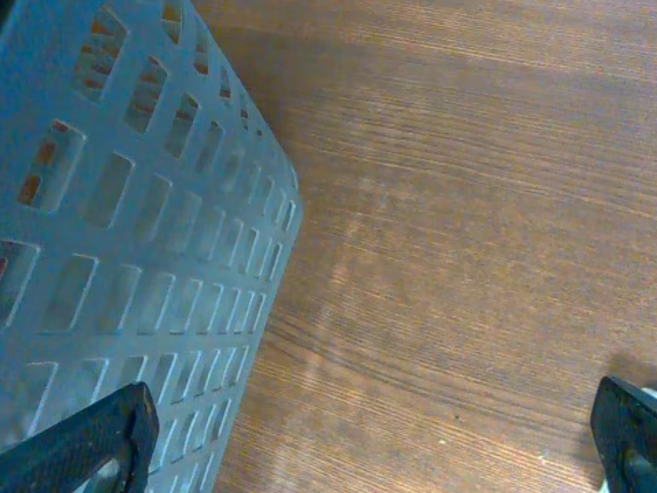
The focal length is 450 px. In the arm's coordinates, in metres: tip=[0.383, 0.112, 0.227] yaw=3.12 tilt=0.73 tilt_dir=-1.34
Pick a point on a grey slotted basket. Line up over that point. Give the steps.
Grey slotted basket: at (119, 214)
Going straight down, the gripper lands at: (449, 373)
Gap right in the image ≈ -0.101 m
Gap up in the image ≈ 0.059 m
Image right, in the arm's axes = (cos(yaw), sin(yaw)) = (cos(3.12), sin(3.12)) = (-1.000, 0.022)
Image up, in the arm's axes = (-sin(yaw), cos(yaw)) = (-0.022, -1.000)
Move = gap right × image right + gap up × image up = -0.101 × (-1.000, 0.022) + 0.059 × (-0.022, -1.000) = (0.100, -0.061) m
Goal = tip + move = (0.383, 0.112) + (0.100, -0.061) = (0.483, 0.051) m
Length of the move = √(0.100² + (-0.061)²) = 0.117 m
Already lined up (within 0.02 m)? 0.117 ≥ 0.02, so no
